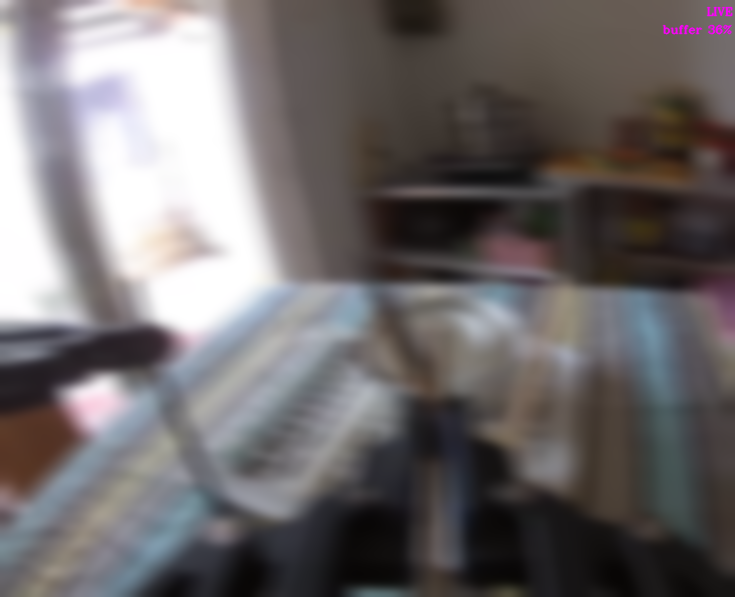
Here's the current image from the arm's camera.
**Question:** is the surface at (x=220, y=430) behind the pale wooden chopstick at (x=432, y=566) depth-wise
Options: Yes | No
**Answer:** Yes

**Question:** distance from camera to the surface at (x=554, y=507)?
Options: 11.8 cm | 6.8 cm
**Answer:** 6.8 cm

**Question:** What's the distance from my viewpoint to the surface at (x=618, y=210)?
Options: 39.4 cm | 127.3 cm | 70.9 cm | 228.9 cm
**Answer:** 127.3 cm

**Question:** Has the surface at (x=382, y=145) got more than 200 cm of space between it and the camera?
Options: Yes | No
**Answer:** No

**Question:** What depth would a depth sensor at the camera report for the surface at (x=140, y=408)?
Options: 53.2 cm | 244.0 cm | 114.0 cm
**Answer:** 53.2 cm

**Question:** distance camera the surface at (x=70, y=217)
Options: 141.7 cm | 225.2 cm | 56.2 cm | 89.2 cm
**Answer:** 89.2 cm

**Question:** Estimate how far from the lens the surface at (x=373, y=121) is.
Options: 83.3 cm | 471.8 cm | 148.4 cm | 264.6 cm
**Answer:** 148.4 cm

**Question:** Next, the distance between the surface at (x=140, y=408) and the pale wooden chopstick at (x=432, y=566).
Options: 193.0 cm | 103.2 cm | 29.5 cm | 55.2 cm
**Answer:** 55.2 cm

